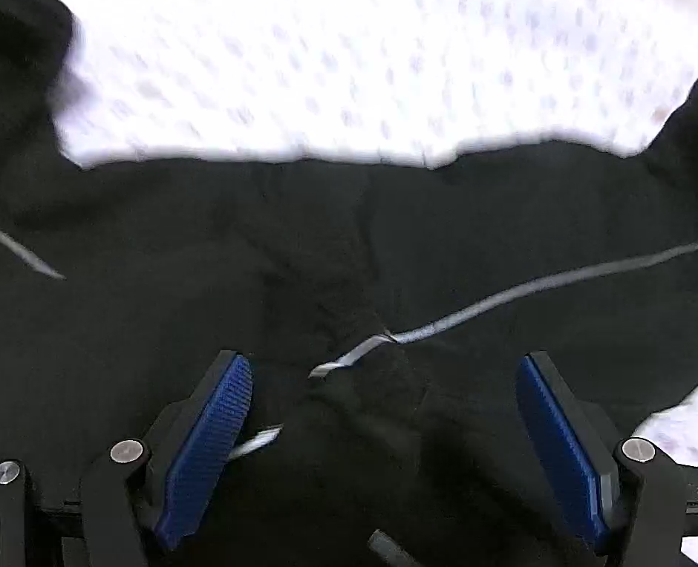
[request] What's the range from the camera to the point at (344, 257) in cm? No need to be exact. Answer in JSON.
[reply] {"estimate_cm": 22}
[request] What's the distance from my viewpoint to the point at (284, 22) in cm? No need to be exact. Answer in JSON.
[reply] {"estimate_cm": 41}
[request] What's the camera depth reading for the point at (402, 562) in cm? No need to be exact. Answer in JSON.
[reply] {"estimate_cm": 14}
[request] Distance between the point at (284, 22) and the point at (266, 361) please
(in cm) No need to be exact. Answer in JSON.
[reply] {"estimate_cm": 38}
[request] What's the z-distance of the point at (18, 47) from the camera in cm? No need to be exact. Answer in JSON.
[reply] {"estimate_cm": 25}
